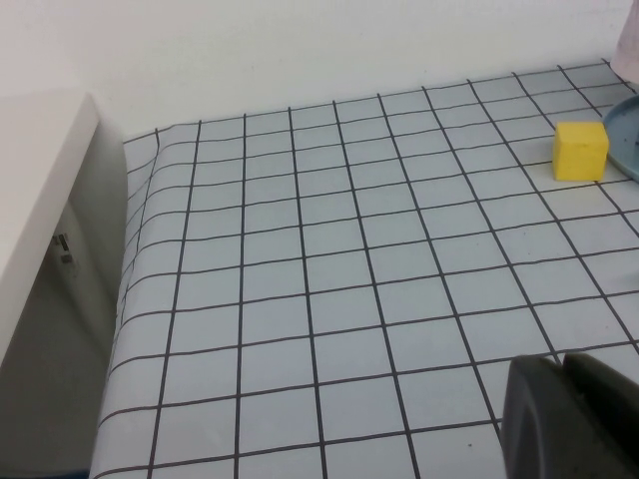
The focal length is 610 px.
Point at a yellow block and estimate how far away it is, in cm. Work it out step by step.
Location: (580, 152)
Endpoints: (581, 123), (581, 180)
Apparent size = 180 - 123 = 57 px
Actual size: about 4.8 cm
Depth = focal length * actual size / apparent size = 610 * 4.8 / 57 = 51.4 cm
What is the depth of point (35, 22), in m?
0.609
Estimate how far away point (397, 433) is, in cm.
35.6
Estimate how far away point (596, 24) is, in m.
0.674
